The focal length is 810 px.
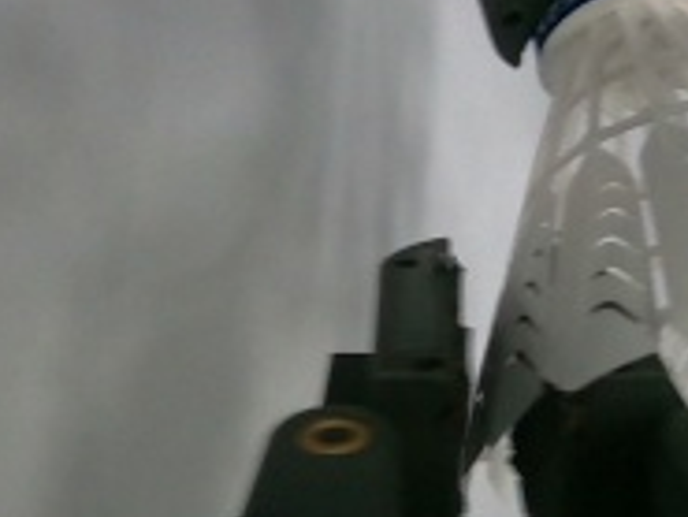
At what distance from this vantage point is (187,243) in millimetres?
185

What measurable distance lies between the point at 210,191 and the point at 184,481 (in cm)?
6.5

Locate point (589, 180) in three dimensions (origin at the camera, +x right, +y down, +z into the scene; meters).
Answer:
(0.026, -0.008, 0.084)

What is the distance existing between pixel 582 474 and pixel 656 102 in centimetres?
3.8

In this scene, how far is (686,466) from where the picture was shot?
0.220ft

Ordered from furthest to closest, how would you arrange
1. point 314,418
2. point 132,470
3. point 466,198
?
point 466,198, point 132,470, point 314,418

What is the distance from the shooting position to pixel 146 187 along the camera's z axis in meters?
0.186

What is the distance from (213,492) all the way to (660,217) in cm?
12.5

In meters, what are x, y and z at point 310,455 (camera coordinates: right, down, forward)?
(-0.003, 0.018, 0.073)

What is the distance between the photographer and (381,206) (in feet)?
0.637

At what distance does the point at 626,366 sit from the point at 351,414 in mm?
28

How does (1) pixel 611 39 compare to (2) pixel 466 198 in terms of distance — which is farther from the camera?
(2) pixel 466 198

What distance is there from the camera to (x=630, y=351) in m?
0.077

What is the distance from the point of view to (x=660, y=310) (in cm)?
7.8

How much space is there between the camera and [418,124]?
7.88 inches

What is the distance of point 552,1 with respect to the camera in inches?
4.31

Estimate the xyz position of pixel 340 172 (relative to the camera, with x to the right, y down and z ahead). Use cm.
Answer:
(0.0, -2.0, 19.4)

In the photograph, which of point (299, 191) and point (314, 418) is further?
point (299, 191)

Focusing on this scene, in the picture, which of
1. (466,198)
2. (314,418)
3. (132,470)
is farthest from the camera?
(466,198)

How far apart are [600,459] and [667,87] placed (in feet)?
0.125

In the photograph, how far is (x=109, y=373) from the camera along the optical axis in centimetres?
17.7

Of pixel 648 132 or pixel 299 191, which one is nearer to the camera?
pixel 648 132

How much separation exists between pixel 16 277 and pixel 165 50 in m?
0.062
